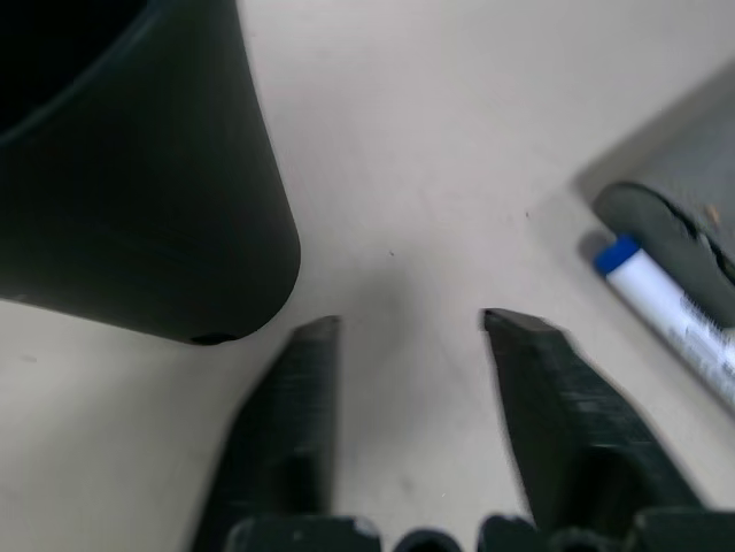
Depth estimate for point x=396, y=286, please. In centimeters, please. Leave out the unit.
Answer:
15.8
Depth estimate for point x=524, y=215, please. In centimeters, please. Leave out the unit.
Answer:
16.3
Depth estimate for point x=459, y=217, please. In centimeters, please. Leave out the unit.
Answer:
16.5
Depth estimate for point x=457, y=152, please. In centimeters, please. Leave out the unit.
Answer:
17.3
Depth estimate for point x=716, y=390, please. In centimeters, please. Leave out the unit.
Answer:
14.3
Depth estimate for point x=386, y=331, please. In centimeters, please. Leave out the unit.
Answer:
15.3
